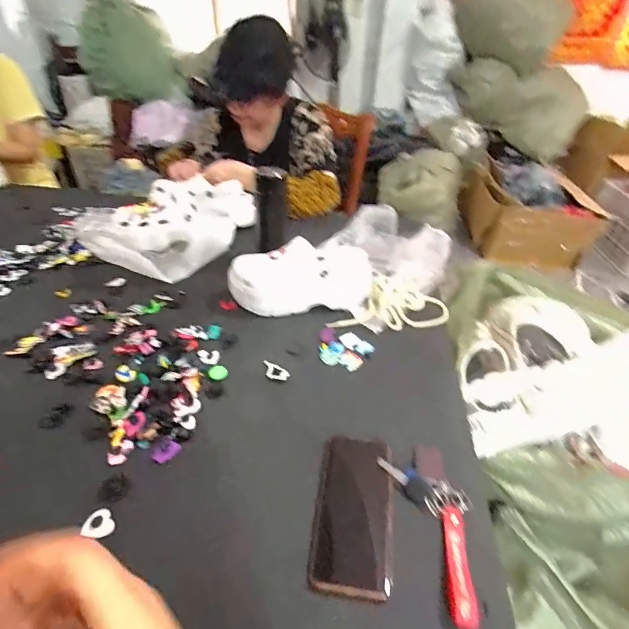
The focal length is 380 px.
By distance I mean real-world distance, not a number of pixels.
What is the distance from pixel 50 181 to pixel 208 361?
1.261 metres

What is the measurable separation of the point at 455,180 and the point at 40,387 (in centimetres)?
249.2

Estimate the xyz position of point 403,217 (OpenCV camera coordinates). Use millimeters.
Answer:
(606, -661, 2587)

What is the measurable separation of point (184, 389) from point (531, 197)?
2.459 m

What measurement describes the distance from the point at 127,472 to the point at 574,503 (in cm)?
60.3

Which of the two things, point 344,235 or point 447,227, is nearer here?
point 344,235

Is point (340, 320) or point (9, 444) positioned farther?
point (340, 320)

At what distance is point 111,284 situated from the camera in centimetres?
73.4

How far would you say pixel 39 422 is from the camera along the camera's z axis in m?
0.481

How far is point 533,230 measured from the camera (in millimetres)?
2268

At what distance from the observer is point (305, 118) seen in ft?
3.345

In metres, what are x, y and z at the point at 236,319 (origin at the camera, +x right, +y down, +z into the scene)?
(-0.134, 0.009, 0.655)

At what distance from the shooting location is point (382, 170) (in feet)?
8.431

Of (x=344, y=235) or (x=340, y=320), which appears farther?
(x=344, y=235)

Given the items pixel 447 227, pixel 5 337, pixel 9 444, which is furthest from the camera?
pixel 447 227

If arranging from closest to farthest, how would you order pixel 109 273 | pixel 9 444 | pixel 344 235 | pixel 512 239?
pixel 9 444, pixel 109 273, pixel 344 235, pixel 512 239

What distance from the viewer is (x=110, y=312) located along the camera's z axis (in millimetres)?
652

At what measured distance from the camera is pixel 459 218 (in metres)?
2.628

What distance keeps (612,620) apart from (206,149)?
1.329 m

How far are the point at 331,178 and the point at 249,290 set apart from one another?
19.51 inches

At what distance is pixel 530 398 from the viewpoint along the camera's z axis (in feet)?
1.812

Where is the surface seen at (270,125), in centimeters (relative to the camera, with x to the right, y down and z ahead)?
(-12.6, -53.6, 107.9)

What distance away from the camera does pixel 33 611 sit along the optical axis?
0.194 m
